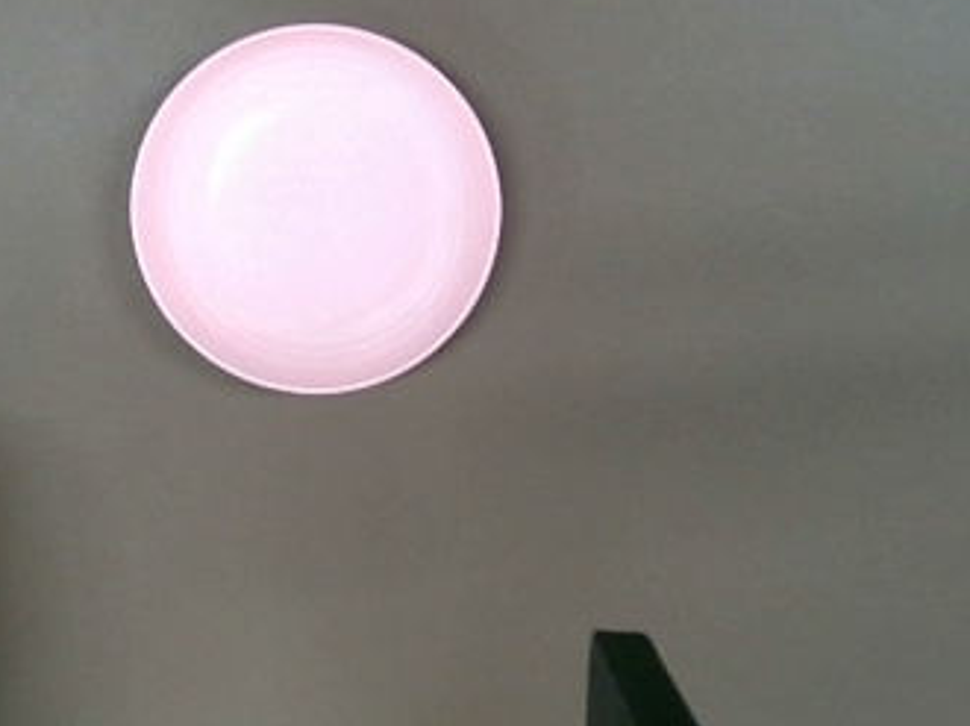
the pale pink plate broader than 0.1 m
A: No B: Yes
Answer:
B
What distance is the pale pink plate from the camera at?
A: 0.64 m B: 1.97 m C: 1.12 m D: 0.36 m
Answer:
A
